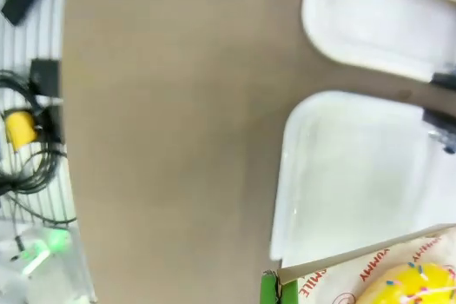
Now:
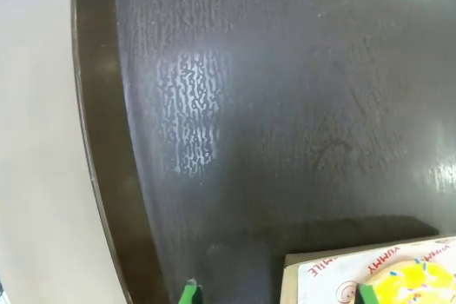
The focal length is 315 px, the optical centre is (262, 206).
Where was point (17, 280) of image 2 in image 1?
[98, 177]
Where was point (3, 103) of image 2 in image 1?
out of view
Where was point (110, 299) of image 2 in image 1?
[233, 227]
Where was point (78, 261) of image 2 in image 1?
[209, 170]
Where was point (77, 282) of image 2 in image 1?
[195, 197]
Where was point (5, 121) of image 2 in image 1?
out of view
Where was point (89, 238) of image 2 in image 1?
[237, 145]
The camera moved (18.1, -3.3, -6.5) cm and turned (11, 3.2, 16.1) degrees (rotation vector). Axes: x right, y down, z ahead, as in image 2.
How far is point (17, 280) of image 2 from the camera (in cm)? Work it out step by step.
Match in image 1: (98, 177)
Lens distortion: too large to triangulate
Estimated depth ~ 36.9 cm
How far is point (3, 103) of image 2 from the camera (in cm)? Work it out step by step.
Match in image 1: out of view, so can't triangulate
Estimated depth ~ 30.8 cm
